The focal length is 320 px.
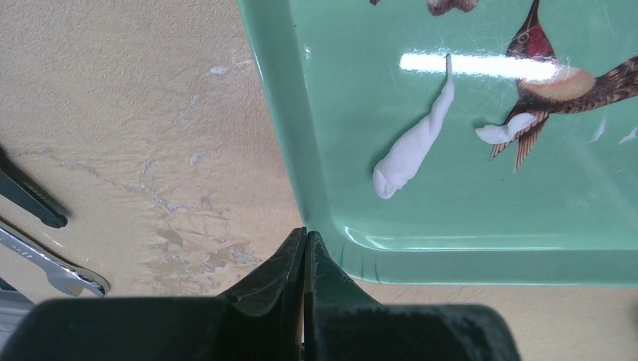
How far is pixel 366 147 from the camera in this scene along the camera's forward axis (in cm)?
14.9

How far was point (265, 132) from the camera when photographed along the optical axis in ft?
0.49

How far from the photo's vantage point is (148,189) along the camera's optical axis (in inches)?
7.21

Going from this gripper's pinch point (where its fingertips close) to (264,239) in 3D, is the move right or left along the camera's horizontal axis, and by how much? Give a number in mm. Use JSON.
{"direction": "left", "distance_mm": 30}

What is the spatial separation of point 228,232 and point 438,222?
0.13 metres

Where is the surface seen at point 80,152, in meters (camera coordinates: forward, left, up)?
(0.168, 0.128, 0.016)

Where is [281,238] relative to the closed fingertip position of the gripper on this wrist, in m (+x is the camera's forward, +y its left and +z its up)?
(0.057, 0.019, -0.011)

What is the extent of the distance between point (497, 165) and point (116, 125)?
0.18 metres

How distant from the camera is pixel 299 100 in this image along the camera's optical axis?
5.24 inches

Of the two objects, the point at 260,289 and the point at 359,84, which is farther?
the point at 359,84

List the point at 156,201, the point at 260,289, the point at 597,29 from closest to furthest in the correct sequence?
the point at 260,289 → the point at 597,29 → the point at 156,201

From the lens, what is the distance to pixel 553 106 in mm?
126

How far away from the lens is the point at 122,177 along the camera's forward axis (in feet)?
0.58

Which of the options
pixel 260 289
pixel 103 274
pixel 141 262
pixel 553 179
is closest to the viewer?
pixel 260 289

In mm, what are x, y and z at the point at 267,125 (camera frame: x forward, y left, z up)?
(146, 26, 26)

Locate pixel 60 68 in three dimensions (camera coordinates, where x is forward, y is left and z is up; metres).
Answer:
(0.135, 0.111, 0.049)

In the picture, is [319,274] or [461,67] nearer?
[319,274]

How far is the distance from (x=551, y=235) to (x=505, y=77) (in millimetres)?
107

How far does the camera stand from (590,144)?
13.6cm

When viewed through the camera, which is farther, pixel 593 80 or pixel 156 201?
pixel 156 201

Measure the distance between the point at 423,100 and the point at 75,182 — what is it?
0.640 feet

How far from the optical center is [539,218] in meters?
0.17

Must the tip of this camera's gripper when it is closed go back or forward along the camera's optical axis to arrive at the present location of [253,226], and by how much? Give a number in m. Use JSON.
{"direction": "forward", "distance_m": 0.050}

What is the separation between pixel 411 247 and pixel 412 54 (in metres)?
0.12

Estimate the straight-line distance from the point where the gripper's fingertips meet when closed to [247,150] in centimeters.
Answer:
5.1

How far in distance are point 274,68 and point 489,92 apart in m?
0.08

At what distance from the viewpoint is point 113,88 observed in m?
0.14
